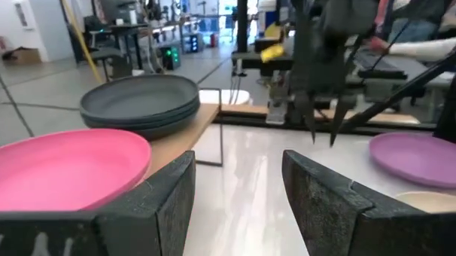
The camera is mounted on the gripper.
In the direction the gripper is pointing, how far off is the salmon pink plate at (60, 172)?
16.0 cm.
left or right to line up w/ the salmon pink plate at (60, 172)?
Left.
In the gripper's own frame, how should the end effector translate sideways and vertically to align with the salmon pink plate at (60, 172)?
20.2 cm to the left; 10.2 cm down.
